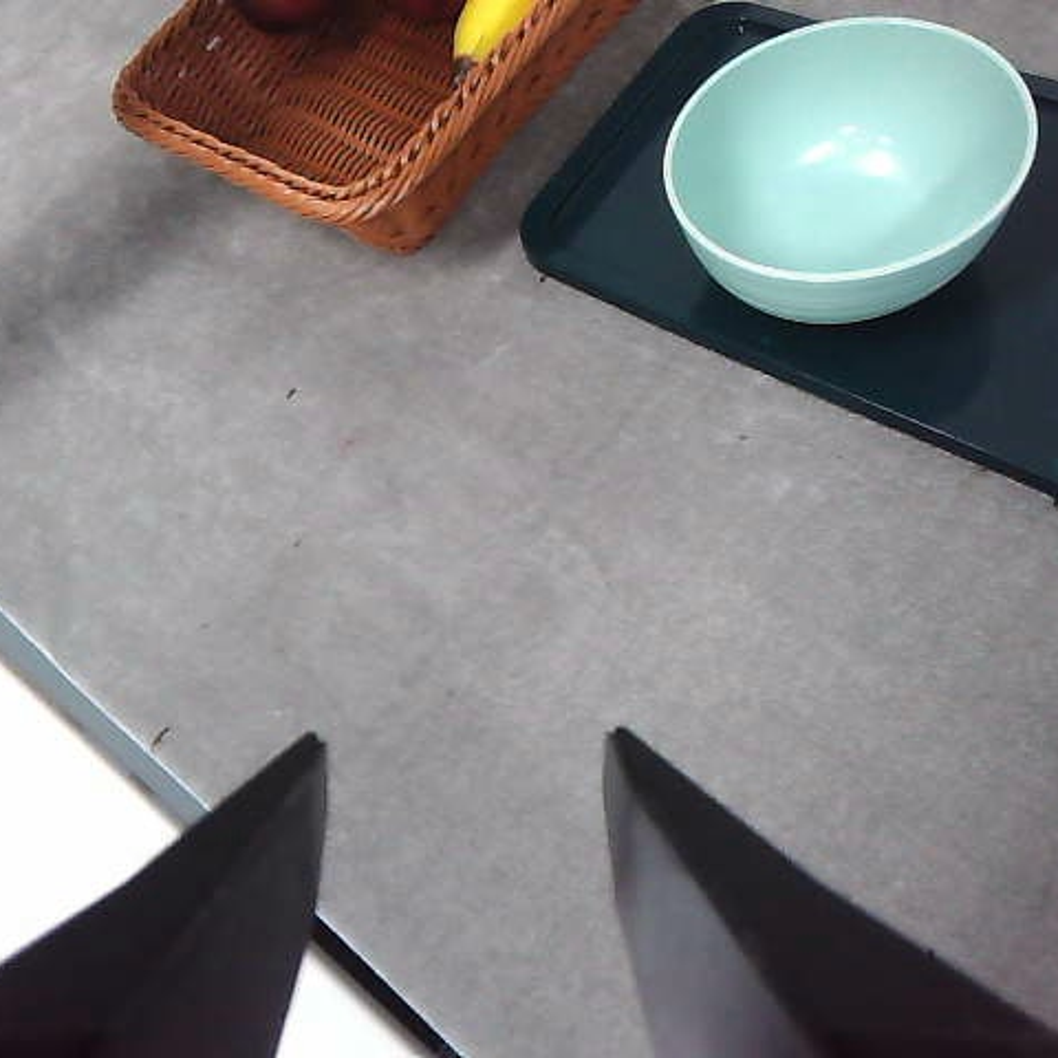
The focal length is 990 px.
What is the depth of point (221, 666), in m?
0.391
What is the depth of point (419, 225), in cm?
44.3
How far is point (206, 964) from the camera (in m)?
0.081
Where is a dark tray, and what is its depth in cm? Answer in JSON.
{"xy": [1019, 369], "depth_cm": 34.5}
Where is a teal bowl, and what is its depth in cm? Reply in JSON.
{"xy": [847, 164], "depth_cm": 39.6}
